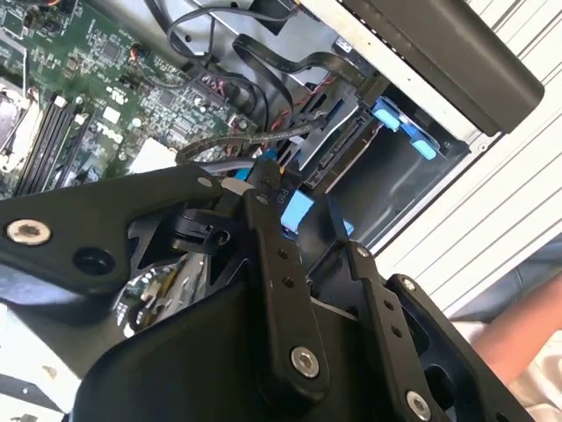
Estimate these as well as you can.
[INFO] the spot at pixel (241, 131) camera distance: 33.8 centimetres
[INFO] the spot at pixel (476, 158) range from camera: 20.0 centimetres
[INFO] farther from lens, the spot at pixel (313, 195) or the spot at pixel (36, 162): The spot at pixel (36, 162)
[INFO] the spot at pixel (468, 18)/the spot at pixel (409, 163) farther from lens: The spot at pixel (409, 163)
